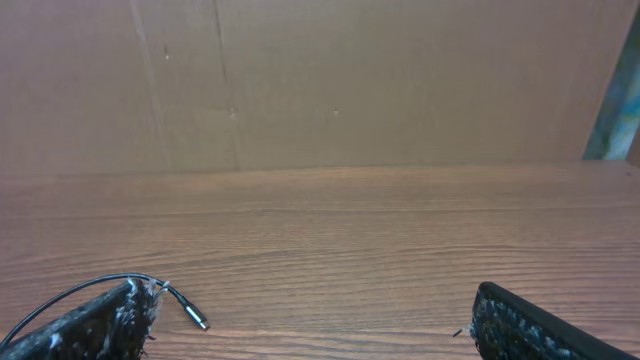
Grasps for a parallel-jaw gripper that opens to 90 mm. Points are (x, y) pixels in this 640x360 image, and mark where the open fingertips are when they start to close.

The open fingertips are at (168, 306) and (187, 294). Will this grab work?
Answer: Yes

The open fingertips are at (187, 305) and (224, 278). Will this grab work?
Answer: No

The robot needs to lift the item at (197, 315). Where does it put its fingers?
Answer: [[170, 315], [196, 297]]

